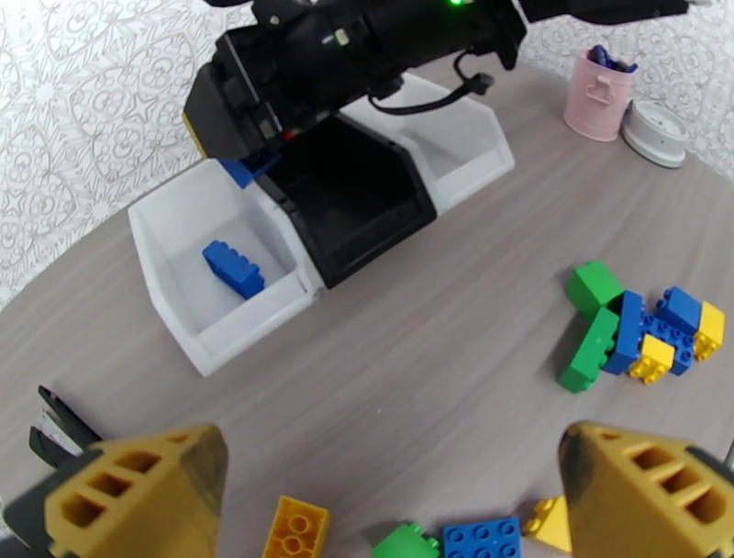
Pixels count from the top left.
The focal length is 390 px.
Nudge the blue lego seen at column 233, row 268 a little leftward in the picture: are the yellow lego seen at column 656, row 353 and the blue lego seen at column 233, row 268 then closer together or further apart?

further apart

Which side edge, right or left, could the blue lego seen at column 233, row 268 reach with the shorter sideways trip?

left

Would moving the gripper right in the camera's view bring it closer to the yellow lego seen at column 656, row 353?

yes

